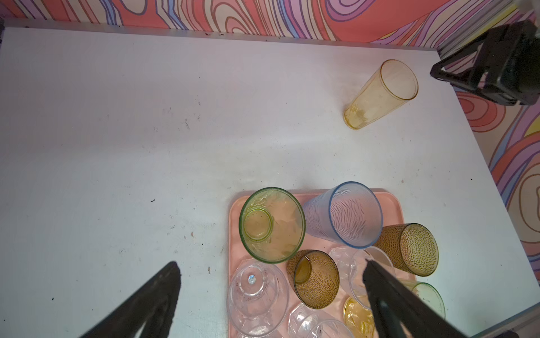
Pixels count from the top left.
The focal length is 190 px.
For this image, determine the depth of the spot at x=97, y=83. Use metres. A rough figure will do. 0.36
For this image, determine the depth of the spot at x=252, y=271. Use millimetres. 334
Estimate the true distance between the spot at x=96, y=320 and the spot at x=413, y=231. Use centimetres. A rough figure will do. 51
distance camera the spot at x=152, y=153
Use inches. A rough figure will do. 14
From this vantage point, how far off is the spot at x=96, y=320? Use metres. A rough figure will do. 0.28
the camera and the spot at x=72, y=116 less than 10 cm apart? No
